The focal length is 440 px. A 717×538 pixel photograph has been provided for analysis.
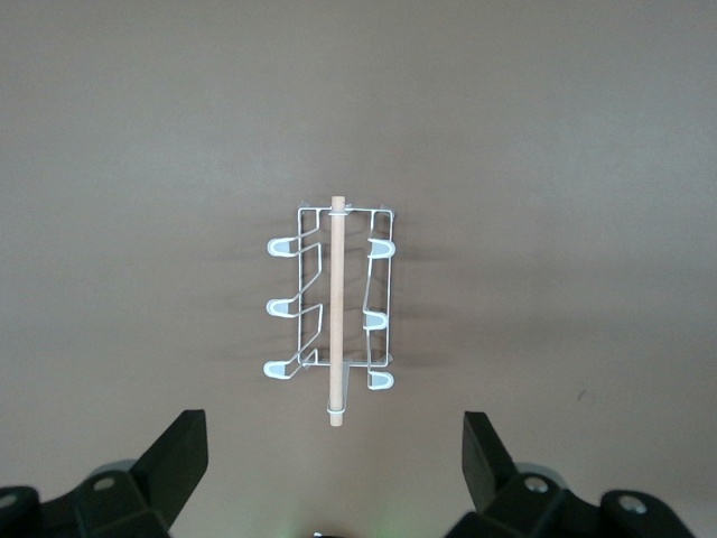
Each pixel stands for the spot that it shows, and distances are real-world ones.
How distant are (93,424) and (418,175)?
626 millimetres

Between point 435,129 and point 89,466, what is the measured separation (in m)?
0.741

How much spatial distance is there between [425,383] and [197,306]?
1.176 feet

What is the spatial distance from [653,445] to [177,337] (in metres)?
0.747

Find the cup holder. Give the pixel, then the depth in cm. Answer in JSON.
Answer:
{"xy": [335, 303], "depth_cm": 45.7}

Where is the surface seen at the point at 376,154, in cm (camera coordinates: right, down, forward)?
(2.1, -16.6, 60.4)

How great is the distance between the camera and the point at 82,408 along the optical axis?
66.9 centimetres

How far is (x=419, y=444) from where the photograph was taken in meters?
0.669

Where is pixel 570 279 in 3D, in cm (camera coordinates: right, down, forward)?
(30.3, 0.8, 62.7)

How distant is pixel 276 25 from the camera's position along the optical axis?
581 millimetres

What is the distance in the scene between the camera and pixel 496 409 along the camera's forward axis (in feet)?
2.161

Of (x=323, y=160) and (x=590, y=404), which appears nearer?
(x=323, y=160)

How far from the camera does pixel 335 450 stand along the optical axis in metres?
0.673

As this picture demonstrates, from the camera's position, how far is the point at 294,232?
623mm

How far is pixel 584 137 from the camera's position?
1.957 feet

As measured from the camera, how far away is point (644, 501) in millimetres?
97

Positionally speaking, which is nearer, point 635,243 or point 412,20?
point 412,20
